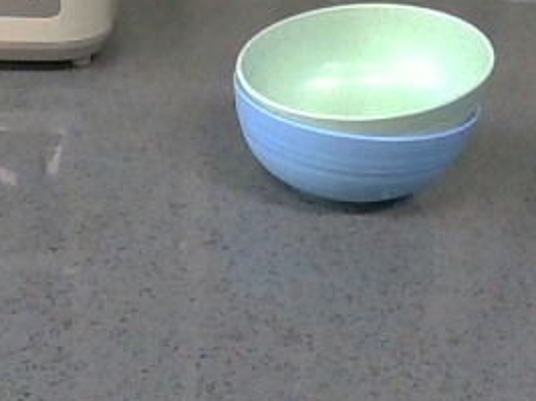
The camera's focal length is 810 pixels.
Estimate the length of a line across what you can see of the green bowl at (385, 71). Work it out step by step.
Physical size ≈ 13.2 cm
Edge pixels: (236, 69), (490, 69)
Apparent size = 490 - 236 = 254 px
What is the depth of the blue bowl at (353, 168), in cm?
42.0
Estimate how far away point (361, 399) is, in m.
0.31
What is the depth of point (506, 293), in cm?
37.8
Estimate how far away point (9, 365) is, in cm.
32.2
